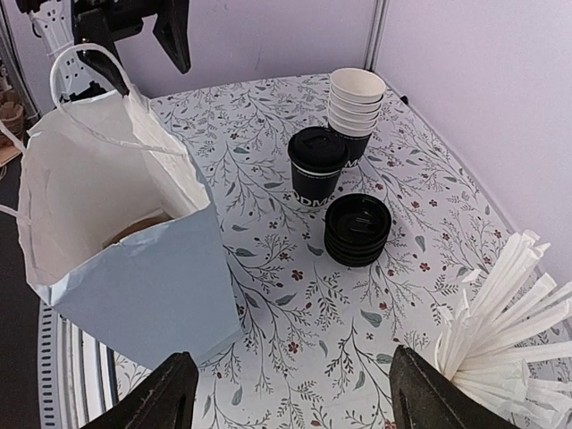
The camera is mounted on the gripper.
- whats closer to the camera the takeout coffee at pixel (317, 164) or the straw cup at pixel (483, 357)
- the straw cup
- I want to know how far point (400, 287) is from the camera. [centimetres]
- 41.7 centimetres
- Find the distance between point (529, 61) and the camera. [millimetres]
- 374 millimetres
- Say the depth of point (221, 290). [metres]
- 0.238 metres
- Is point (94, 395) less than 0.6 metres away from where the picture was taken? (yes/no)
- yes
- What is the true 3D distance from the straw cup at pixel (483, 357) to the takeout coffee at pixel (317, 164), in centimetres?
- 30.7 centimetres
